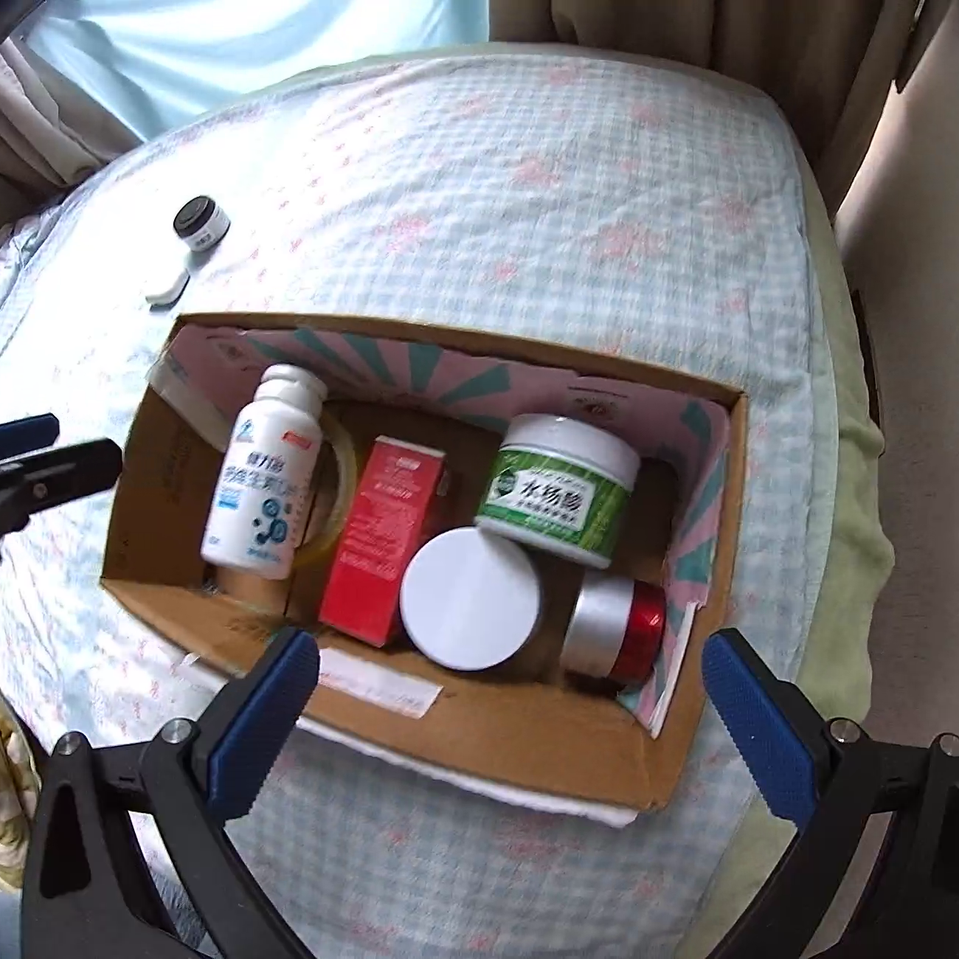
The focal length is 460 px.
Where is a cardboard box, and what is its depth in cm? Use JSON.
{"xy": [521, 724], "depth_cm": 18.2}
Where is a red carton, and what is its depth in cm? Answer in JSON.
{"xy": [402, 481], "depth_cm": 23.3}
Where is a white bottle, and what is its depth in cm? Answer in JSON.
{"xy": [254, 527], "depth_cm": 19.4}
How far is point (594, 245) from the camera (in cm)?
28.4
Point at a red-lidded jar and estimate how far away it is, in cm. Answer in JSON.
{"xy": [619, 617], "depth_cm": 19.8}
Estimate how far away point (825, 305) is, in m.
0.255
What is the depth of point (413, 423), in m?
0.268
